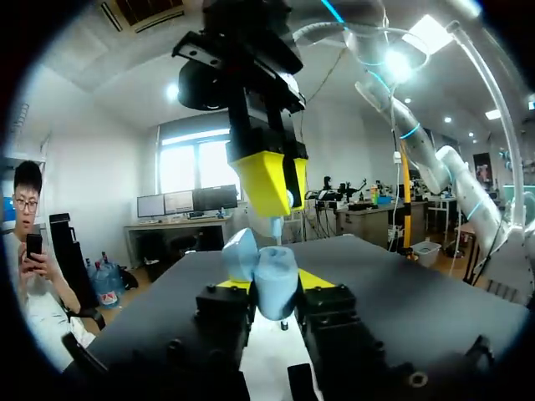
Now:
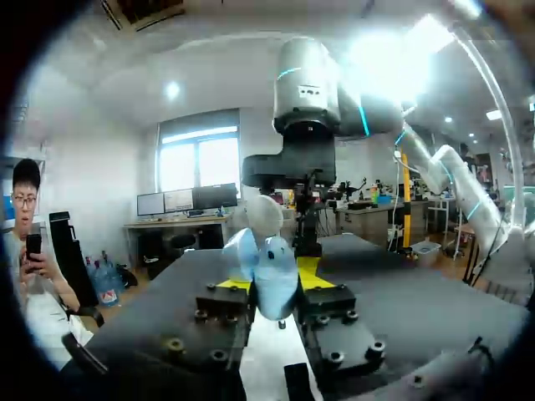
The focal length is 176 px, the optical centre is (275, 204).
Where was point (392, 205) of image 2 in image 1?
[392, 206]
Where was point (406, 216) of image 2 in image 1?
[406, 217]
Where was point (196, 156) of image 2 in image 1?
[195, 158]
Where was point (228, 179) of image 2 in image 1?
[228, 181]
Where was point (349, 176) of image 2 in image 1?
[349, 177]
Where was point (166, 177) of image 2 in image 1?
[166, 179]
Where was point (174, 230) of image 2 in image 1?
[174, 231]
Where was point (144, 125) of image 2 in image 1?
[144, 127]
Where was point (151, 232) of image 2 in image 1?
[152, 234]
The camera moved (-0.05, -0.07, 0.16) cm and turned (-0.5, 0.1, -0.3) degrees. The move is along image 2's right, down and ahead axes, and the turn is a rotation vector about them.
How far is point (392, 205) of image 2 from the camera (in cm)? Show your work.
Match in image 1: (392, 206)
Lens distortion: too large to triangulate
Depth ≈ 145.8 cm
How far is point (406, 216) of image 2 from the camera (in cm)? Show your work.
Match in image 1: (406, 217)
Lens distortion: too large to triangulate
Depth ≈ 79.6 cm
